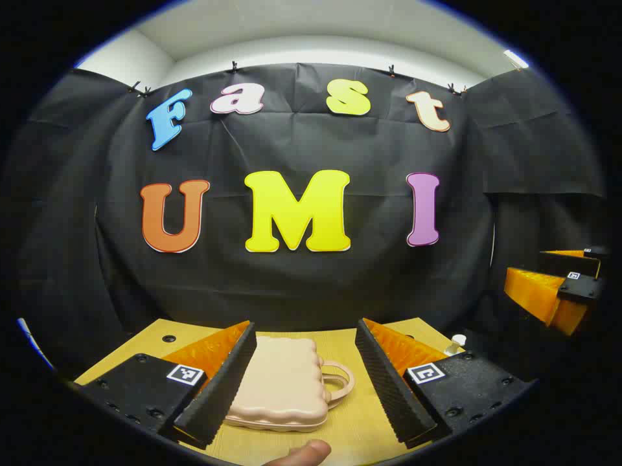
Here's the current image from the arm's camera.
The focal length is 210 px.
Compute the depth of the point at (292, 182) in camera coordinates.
Roughly 628 millimetres.
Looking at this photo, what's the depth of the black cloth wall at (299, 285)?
Around 635 millimetres.
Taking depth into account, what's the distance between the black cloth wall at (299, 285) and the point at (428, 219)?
Just about 517 millimetres.
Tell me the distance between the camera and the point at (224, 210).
Its depth is about 623 millimetres.
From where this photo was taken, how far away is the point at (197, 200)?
Its depth is about 617 millimetres.
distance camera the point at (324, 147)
About 635 millimetres from the camera.
